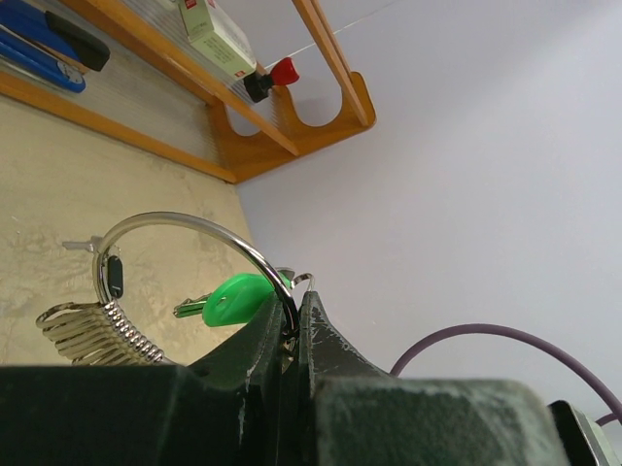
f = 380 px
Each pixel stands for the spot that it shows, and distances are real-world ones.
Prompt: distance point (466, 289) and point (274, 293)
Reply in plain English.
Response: Somewhere around 0.623 m.

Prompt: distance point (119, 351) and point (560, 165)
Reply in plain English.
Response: Somewhere around 0.722 m.

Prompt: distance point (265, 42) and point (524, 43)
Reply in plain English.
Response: Somewhere around 0.471 m.

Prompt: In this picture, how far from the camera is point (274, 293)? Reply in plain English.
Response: 0.138 m from the camera.

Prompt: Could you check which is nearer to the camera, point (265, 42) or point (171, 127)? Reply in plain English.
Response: It looks like point (171, 127) is nearer.

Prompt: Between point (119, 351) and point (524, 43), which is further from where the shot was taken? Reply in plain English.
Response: Point (524, 43) is the more distant one.

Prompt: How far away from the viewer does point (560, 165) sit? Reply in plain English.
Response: Point (560, 165) sits about 0.647 m away.

